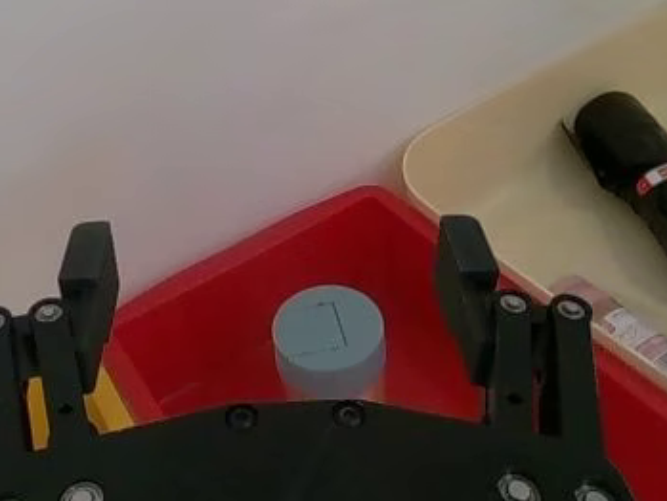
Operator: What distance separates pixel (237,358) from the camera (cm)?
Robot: 43.7 cm.
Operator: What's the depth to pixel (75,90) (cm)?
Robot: 32.3 cm.
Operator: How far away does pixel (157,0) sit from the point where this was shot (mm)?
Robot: 323 mm.
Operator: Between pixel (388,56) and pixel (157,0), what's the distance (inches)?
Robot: 5.7 in.
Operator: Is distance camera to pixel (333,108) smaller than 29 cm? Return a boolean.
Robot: False
